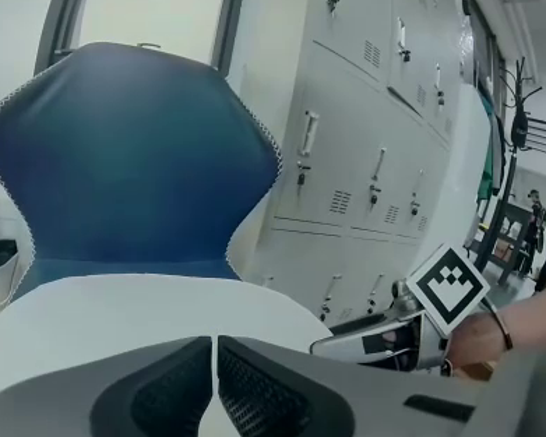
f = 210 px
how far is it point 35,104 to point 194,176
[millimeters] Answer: 278 millimeters.
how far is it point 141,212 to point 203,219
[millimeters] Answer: 110 millimeters.
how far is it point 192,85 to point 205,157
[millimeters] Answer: 136 millimeters.
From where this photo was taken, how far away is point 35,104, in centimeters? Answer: 15.9 centimeters.
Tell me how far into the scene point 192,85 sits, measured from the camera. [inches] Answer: 12.8 inches.
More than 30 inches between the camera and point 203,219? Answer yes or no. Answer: No.
